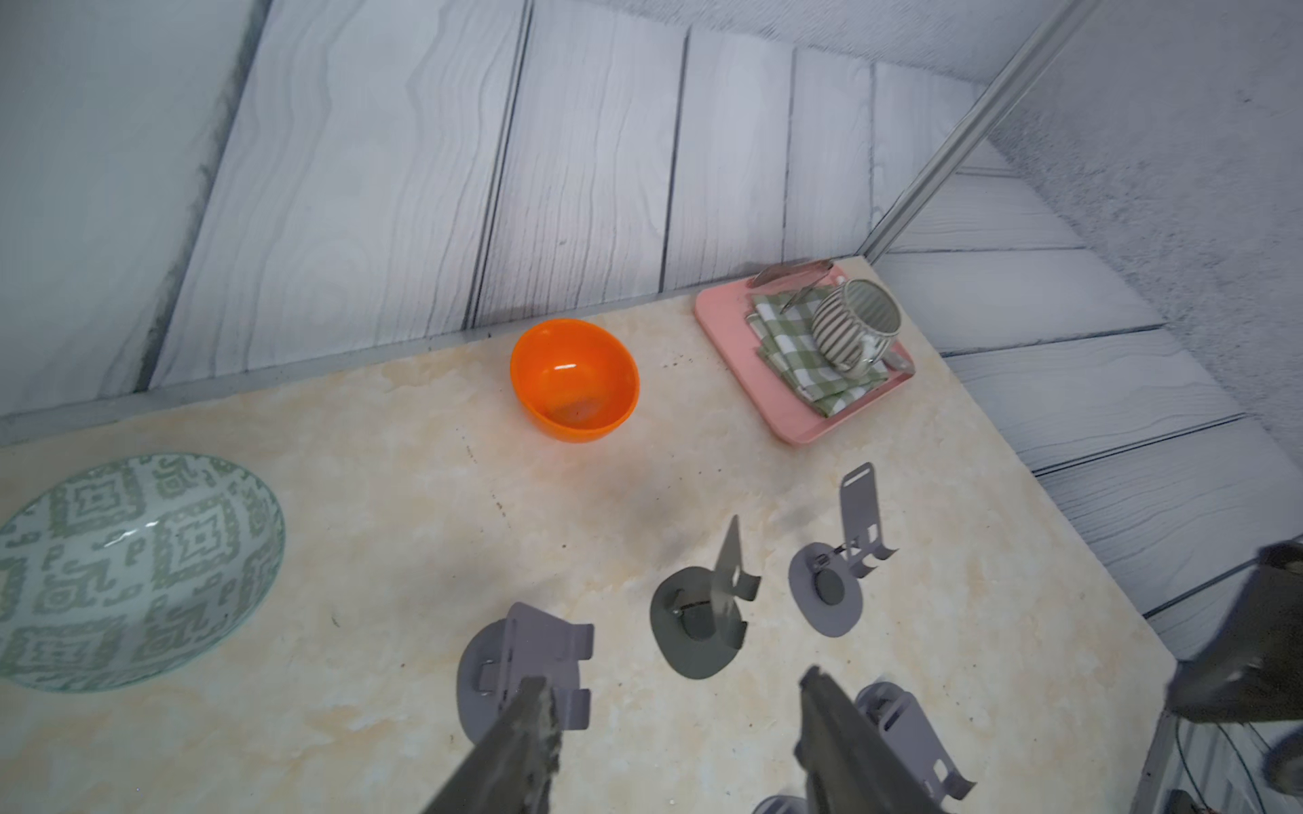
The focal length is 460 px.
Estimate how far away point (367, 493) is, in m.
0.34
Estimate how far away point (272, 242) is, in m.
0.30
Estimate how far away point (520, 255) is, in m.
0.41
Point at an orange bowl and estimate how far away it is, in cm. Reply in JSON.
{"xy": [572, 365], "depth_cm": 42.3}
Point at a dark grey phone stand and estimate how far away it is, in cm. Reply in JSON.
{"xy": [531, 642], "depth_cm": 25.5}
